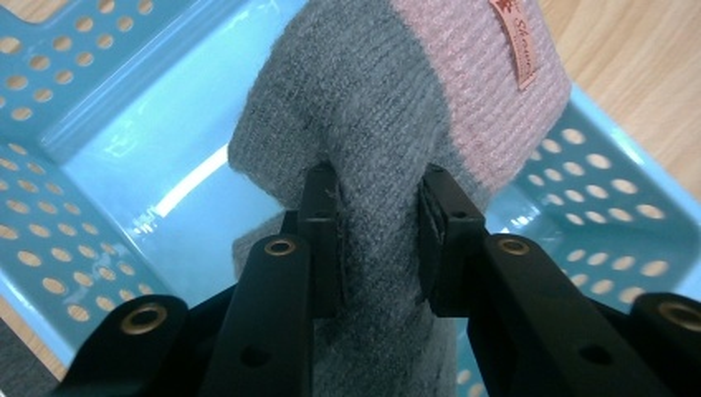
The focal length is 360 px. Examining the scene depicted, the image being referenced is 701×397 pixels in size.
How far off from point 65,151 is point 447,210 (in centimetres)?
23.8

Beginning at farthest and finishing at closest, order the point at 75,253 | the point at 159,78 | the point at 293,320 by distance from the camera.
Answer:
the point at 159,78
the point at 75,253
the point at 293,320

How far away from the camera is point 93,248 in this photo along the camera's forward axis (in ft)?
0.597

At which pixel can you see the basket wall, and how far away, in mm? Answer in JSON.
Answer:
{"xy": [596, 199], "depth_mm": 174}

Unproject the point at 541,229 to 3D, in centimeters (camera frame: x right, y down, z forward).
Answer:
(11.6, 1.8, 21.8)

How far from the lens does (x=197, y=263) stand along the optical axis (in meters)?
0.213

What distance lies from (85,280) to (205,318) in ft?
0.436

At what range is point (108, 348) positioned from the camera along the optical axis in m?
0.053

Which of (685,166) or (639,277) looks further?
(685,166)

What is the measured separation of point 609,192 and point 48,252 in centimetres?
25.4

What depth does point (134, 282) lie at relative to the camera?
0.624ft

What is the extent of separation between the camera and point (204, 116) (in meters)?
0.221

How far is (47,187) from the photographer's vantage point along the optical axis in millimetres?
189

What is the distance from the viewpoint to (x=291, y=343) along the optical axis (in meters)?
0.052

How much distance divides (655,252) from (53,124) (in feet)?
1.068

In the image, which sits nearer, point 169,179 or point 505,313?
point 505,313

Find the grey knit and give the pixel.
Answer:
(376, 240)

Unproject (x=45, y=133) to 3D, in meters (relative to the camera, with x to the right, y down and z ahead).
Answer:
(-0.181, -0.039, 0.211)

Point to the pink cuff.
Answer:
(486, 91)

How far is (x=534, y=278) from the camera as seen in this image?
0.064 metres
